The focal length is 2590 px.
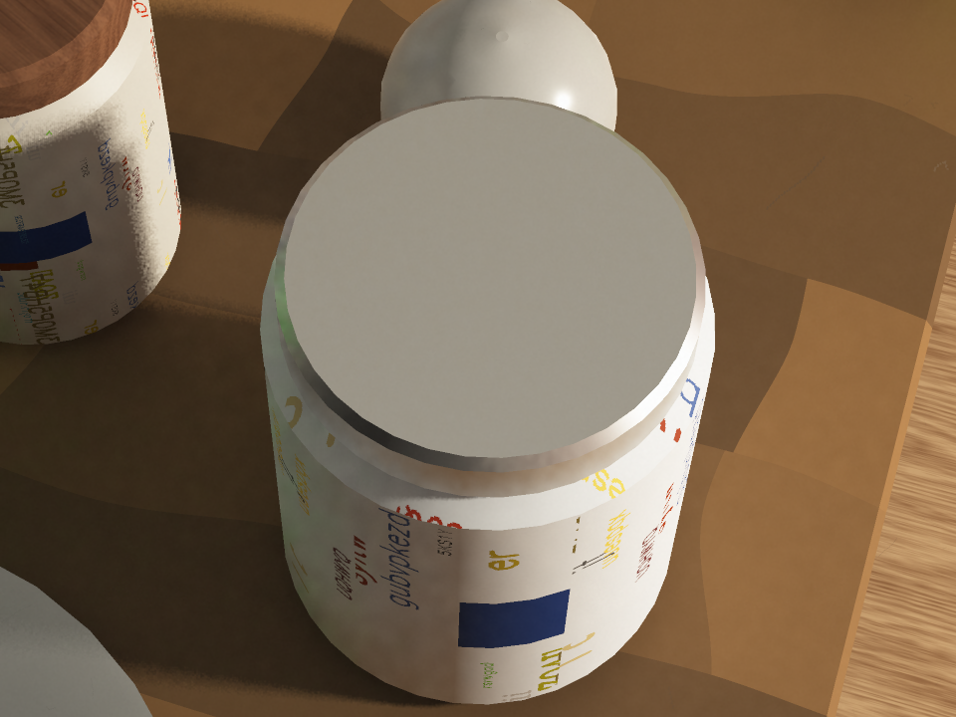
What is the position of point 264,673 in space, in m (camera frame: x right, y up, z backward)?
(-0.048, -0.071, -0.581)

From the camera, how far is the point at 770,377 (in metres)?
0.618

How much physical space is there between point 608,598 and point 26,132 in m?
0.155

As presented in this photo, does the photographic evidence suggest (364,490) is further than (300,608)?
No

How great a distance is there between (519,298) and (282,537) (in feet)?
0.429

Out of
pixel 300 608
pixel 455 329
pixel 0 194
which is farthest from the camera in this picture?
pixel 300 608

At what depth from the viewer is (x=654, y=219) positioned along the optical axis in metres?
0.498

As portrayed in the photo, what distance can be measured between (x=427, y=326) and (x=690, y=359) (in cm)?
5.0

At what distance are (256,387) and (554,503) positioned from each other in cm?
14.4

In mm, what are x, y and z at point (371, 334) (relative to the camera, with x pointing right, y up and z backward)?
(-20, 5, -485)

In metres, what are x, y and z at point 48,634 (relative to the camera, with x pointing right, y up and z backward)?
(-0.095, -0.061, -0.569)

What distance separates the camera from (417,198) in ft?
1.636

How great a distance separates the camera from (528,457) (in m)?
0.474

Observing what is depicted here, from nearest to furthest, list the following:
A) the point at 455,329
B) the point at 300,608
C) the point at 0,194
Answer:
1. the point at 455,329
2. the point at 0,194
3. the point at 300,608

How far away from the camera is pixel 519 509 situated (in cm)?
48.8

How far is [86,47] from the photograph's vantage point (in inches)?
20.76

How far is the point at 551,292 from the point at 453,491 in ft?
0.138

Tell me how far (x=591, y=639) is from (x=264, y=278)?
0.132 m

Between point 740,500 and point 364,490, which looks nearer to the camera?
point 364,490

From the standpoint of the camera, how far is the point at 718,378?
24.33 inches

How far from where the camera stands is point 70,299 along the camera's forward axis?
596 millimetres

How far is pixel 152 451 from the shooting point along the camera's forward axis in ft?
1.988

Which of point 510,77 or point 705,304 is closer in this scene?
point 705,304
